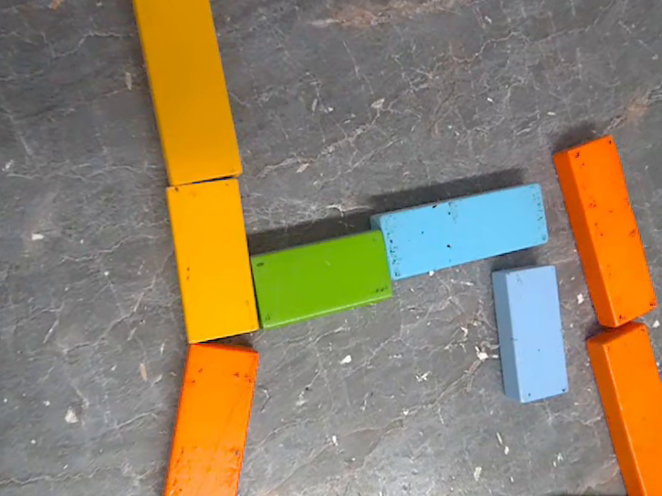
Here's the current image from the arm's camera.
Question: Checking: how far is the green block located at 324,278 from my camera right now? Round it.
Answer: Roughly 27 cm

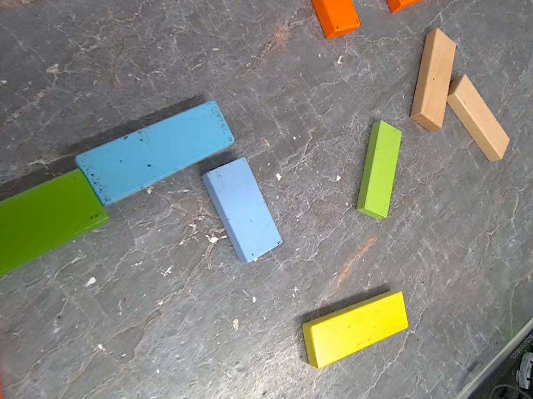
Question: Checking: how far is the green block located at 28,224 from my camera right now? Round it.
Answer: Roughly 19 cm

